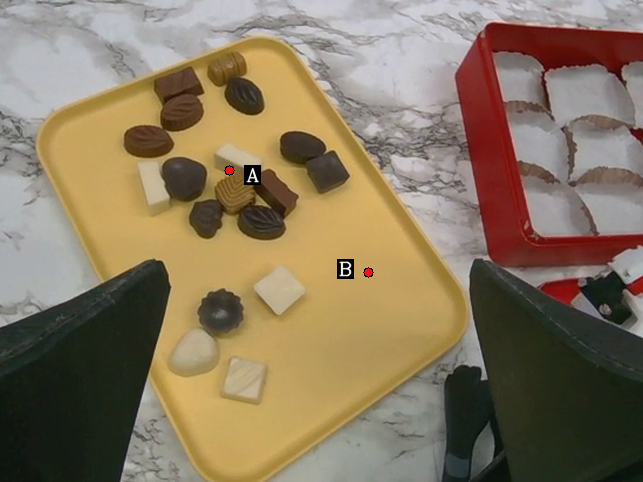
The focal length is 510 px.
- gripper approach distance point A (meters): 0.195
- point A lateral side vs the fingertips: left
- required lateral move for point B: right
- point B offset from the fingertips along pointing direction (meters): 0.130
